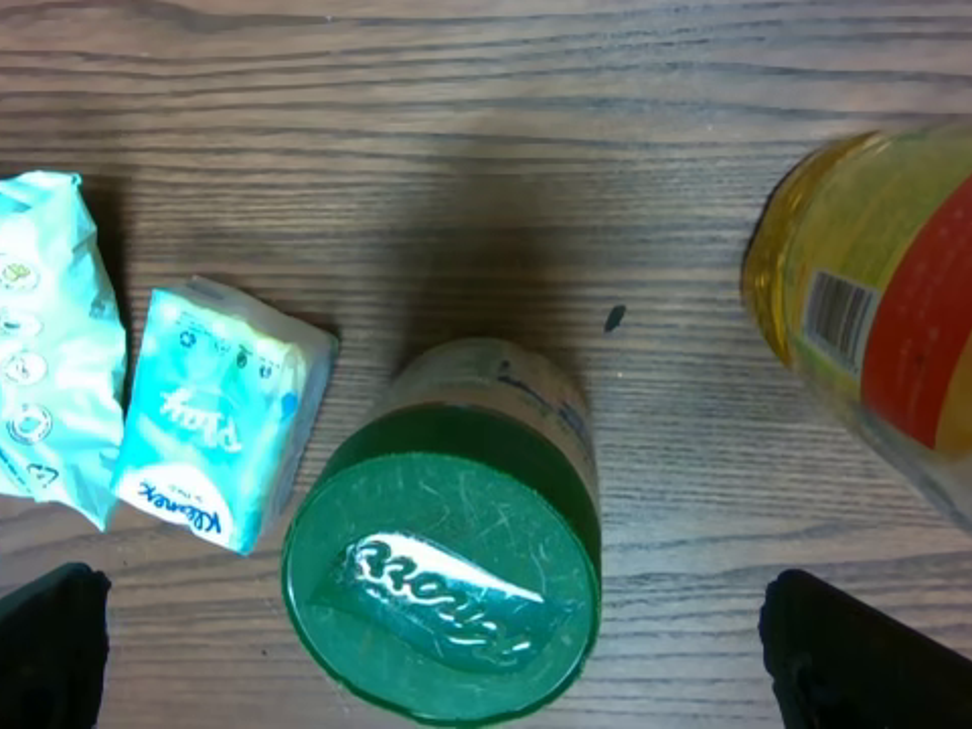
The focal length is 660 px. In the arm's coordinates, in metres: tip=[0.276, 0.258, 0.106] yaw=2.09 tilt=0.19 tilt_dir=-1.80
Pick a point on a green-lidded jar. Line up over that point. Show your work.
Green-lidded jar: pixel (440, 557)
Spot straight below the gripper: (471, 506)
Error right in the image ~ -0.006 m
Error up in the image ~ -0.011 m
Image right, in the arm's axes = (cos(yaw), sin(yaw)) = (cos(2.09), sin(2.09)) = (-0.496, 0.868)
Image up, in the arm's axes = (-sin(yaw), cos(yaw)) = (-0.868, -0.496)
Move = error right * image right + error up * image up = -0.006 * (-0.496, 0.868) + (-0.011) * (-0.868, -0.496) = (0.013, 0.000) m
New position = tip + move = (0.276, 0.258) + (0.013, 0.000) = (0.289, 0.258) m
Length of the move = sqrt(0.013**2 + 0.000**2) = 0.013 m
Already lined up (within 0.02 m)? 0.013 < 0.02, so yes
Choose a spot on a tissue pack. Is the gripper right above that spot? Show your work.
Tissue pack: pixel (223, 414)
Spot straight below the gripper: (471, 506)
Error right in the image ~ -0.081 m
Error up in the image ~ -0.010 m (measured parallel to the ground, though from here the point appears above the landing spot)
Image right, in the arm's axes = (cos(yaw), sin(yaw)) = (cos(2.09), sin(2.09)) = (-0.496, 0.868)
Image up, in the arm's axes = (-sin(yaw), cos(yaw)) = (-0.868, -0.496)
Move = error right * image right + error up * image up = -0.081 * (-0.496, 0.868) + (-0.010) * (-0.868, -0.496) = (0.049, -0.065) m
New position = tip + move = (0.276, 0.258) + (0.049, -0.065) = (0.325, 0.193) m
Length of the move = sqrt(0.049**2 + (-0.065)**2) = 0.081 m
Lined up (within 0.02 m)? 0.081 >= 0.02, so no
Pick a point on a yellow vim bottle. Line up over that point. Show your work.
Yellow vim bottle: pixel (942, 304)
Spot straight below the gripper: (471, 506)
Error right in the image ~ 0.069 m
Error up in the image ~ 0.041 m
Image right, in the arm's axes = (cos(yaw), sin(yaw)) = (cos(2.09), sin(2.09)) = (-0.496, 0.868)
Image up, in the arm's axes = (-sin(yaw), cos(yaw)) = (-0.868, -0.496)
Move = error right * image right + error up * image up = 0.069 * (-0.496, 0.868) + 0.041 * (-0.868, -0.496) = (-0.070, 0.040) m
New position = tip + move = (0.276, 0.258) + (-0.070, 0.040) = (0.206, 0.298) m
Length of the move = sqrt((-0.070)**2 + 0.040**2) = 0.081 m
Already lined up (within 0.02 m)? 0.081 >= 0.02, so no
